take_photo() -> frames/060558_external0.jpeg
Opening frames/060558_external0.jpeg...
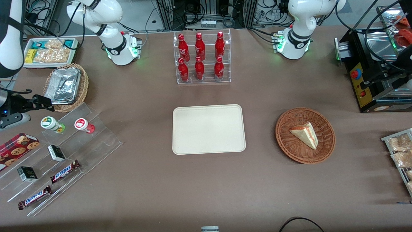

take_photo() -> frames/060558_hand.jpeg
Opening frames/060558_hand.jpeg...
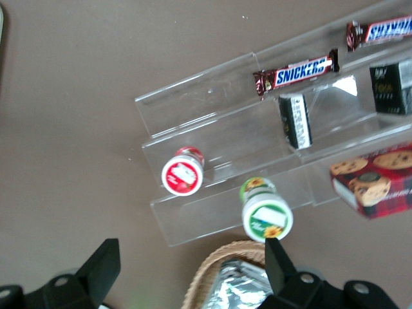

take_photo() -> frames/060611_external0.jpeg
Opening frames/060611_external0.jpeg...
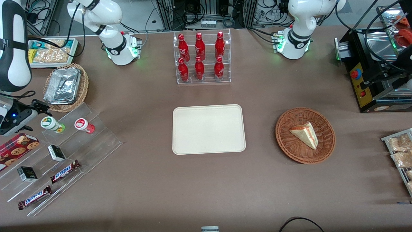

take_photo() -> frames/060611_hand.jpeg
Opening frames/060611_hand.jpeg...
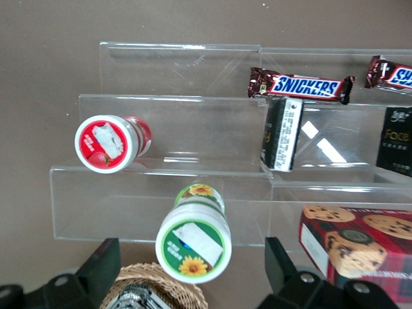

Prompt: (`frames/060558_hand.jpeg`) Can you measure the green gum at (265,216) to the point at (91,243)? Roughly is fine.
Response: I get 458 millimetres.

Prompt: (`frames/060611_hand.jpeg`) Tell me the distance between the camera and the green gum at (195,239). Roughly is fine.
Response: 174 millimetres or so.

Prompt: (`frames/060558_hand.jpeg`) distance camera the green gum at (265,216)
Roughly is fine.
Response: I'd say 278 millimetres.

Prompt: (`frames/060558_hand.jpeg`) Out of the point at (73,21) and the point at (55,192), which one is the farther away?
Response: The point at (55,192).

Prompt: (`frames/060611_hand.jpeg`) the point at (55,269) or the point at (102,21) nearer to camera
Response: Should be the point at (102,21).

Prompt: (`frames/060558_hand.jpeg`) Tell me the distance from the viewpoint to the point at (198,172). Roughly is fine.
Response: Looks like 335 millimetres.

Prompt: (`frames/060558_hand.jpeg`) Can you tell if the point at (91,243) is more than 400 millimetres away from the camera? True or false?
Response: True

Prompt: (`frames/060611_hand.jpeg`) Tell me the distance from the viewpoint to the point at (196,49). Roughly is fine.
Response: That's 376 millimetres.

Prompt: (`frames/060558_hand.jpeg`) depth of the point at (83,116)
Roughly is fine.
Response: About 495 millimetres from the camera.

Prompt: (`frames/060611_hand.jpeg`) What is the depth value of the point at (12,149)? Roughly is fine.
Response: It's about 403 millimetres away.

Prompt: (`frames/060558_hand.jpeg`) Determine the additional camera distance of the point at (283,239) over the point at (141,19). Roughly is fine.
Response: Estimated 94 millimetres.

